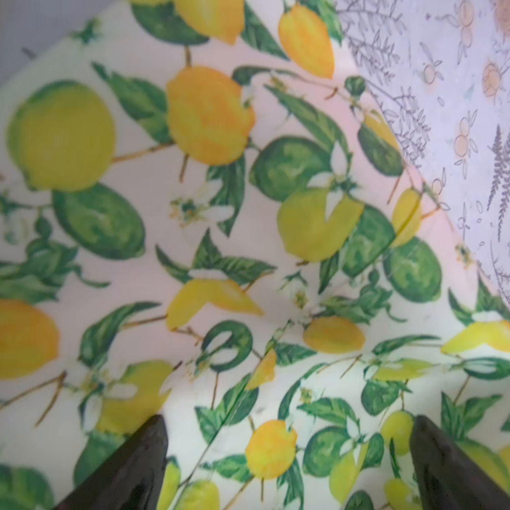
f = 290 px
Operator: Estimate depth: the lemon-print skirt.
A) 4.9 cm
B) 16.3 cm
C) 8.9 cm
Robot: C) 8.9 cm
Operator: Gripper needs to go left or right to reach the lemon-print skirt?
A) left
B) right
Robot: A) left
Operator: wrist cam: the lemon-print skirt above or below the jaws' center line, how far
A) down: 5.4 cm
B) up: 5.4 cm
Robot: B) up: 5.4 cm
